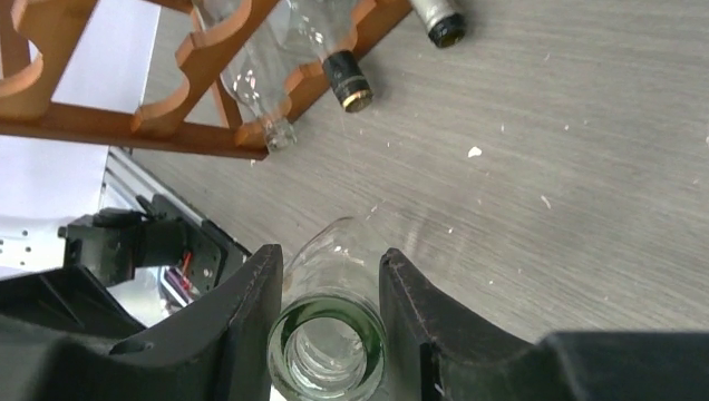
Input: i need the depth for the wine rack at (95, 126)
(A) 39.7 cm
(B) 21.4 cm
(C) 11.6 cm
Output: (A)
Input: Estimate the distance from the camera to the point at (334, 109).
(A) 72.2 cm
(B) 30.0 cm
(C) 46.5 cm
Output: (C)
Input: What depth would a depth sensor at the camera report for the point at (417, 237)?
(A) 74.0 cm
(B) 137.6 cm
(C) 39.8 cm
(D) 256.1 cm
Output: (C)
